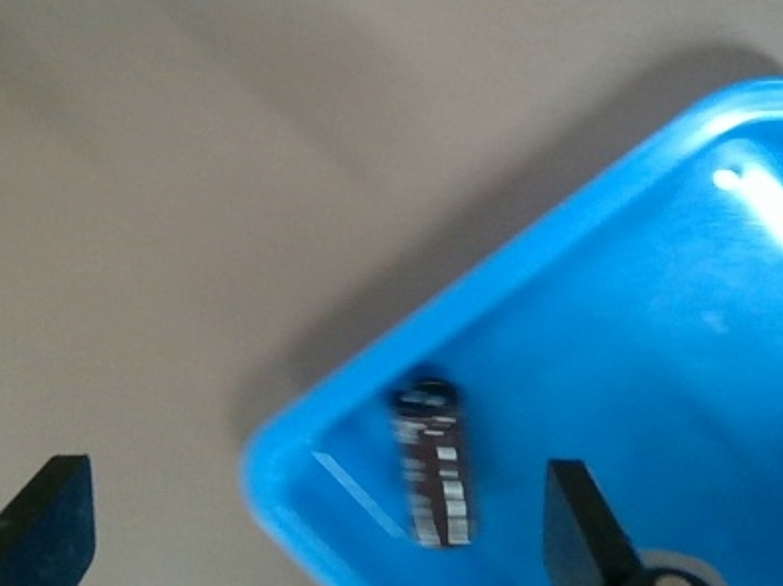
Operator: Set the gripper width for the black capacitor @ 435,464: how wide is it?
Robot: 2.5 cm.
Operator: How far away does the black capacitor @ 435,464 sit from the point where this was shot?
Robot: 29.3 cm.
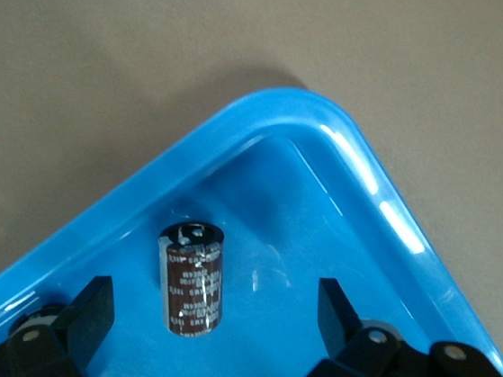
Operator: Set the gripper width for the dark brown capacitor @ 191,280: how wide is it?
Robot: 2.7 cm.
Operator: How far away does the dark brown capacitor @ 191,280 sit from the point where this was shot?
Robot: 15.1 cm.
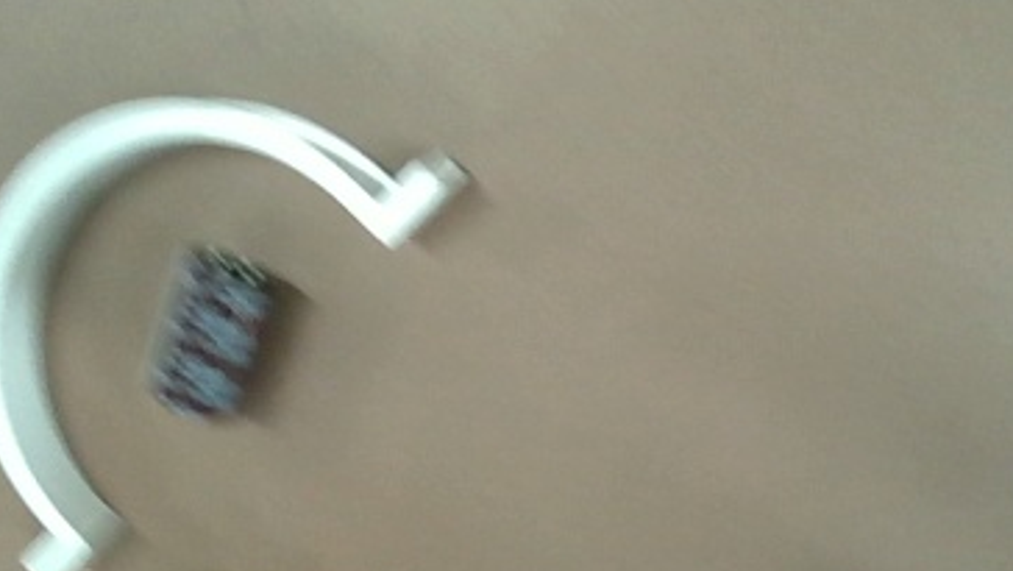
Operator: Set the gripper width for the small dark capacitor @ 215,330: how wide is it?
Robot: 3.0 cm.
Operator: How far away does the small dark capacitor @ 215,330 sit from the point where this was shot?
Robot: 32.8 cm.
